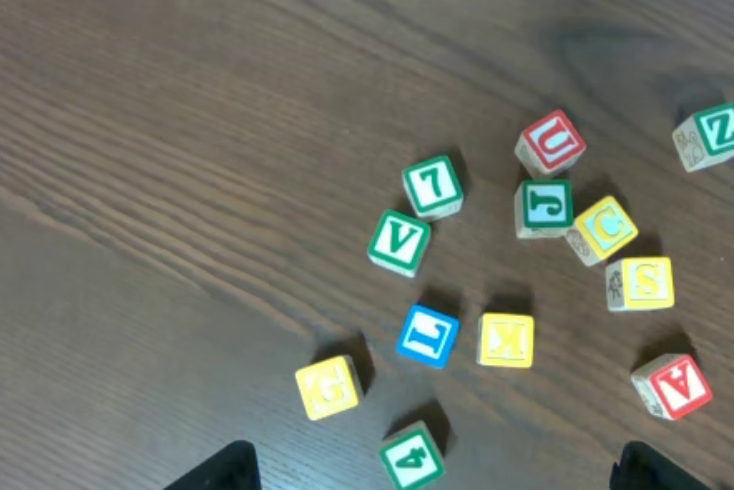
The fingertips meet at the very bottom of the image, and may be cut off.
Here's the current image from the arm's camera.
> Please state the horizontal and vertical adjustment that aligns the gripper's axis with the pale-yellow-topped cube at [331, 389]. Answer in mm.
Left: 58 mm and down: 120 mm.
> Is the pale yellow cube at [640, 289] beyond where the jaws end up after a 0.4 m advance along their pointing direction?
No.
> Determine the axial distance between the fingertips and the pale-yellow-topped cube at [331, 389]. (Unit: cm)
18.1 cm.
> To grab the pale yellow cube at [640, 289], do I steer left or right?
Right.
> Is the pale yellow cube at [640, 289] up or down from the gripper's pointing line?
Down.
